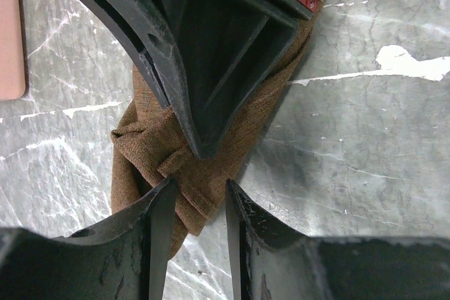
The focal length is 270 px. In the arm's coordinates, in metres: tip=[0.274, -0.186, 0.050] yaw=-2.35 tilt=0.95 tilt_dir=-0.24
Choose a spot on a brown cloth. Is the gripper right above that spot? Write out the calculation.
Brown cloth: at (153, 154)
Going straight down, the gripper lands at: (216, 178)
Gap right in the image ≈ -0.014 m
Gap up in the image ≈ 0.017 m
Image right, in the arm's axes = (cos(yaw), sin(yaw)) = (cos(-2.35), sin(-2.35)) = (-0.703, -0.711)
Image up, in the arm's axes = (-sin(yaw), cos(yaw)) = (0.711, -0.703)
Move = gap right × image right + gap up × image up = -0.014 × (-0.703, -0.711) + 0.017 × (0.711, -0.703) = (0.022, -0.002) m
Target = tip + move = (0.274, -0.186) + (0.022, -0.002) = (0.296, -0.188) m
Length of the move = √(0.022² + (-0.002)²) = 0.022 m
Lined up (within 0.02 m)? 0.022 ≥ 0.02, so no
